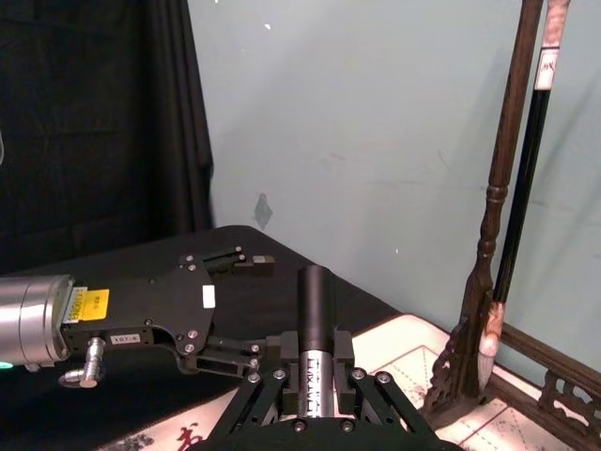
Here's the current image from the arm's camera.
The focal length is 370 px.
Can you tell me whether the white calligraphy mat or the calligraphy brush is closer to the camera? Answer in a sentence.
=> The calligraphy brush is closer to the camera.
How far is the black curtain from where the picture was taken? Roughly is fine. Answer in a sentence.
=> That's 0.76 m.
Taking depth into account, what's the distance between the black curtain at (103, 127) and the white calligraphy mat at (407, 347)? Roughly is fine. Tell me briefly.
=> Approximately 0.72 m.
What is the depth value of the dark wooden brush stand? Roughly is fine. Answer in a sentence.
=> The depth is 0.24 m.
